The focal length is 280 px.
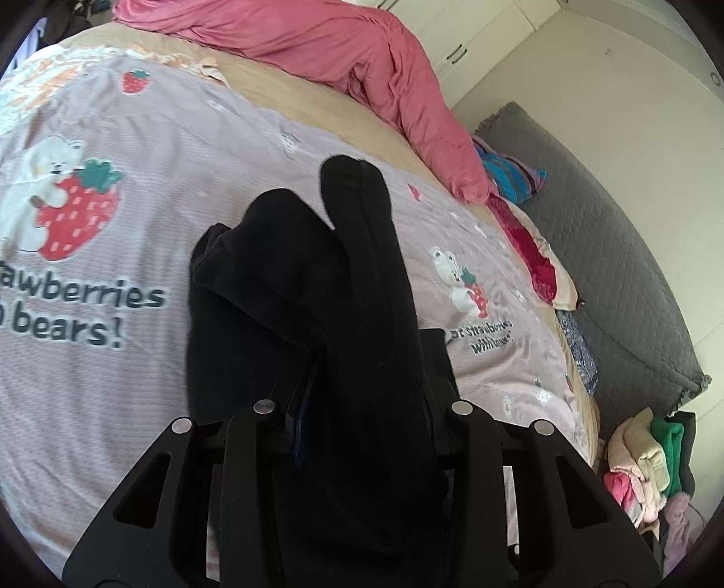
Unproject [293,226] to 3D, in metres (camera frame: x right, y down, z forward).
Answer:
(-0.034, -0.031, 0.133)

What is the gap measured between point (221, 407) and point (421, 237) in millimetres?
417

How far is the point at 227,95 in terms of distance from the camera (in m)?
0.346

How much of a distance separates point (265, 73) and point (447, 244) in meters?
0.679

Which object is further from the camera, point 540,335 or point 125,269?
point 540,335

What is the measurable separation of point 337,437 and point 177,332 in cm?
14.7

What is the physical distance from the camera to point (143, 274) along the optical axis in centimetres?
16.8

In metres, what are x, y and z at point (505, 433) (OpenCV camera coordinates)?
(0.041, 0.042, 0.065)

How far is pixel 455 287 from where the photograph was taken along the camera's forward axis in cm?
45.2

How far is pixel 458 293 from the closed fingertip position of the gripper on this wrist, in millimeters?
351

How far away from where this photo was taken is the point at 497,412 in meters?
0.343

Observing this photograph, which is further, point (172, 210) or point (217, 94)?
point (217, 94)

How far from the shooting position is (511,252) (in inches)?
35.40

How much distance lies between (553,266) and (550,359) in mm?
572

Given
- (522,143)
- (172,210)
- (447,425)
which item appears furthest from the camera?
(522,143)

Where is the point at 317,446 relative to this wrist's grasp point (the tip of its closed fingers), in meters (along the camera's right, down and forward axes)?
(-0.016, 0.025, -0.038)

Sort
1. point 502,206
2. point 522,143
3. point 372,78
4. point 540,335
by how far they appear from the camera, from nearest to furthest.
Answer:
point 540,335 < point 372,78 < point 502,206 < point 522,143

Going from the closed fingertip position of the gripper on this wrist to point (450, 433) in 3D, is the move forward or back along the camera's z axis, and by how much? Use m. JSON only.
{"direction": "back", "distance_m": 0.063}

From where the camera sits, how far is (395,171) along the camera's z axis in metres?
0.589

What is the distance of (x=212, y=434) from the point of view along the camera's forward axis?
0.068 metres

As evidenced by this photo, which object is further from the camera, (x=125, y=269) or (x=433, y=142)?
(x=433, y=142)

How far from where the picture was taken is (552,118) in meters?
1.447

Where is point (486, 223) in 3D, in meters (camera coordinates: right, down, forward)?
(0.437, -0.230, 0.895)

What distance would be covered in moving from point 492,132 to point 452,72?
3.286 ft

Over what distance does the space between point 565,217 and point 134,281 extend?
1670 mm

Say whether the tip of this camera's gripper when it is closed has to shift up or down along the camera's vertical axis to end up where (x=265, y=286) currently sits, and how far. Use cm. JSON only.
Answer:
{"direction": "up", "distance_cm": 3.6}

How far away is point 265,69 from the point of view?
594 millimetres
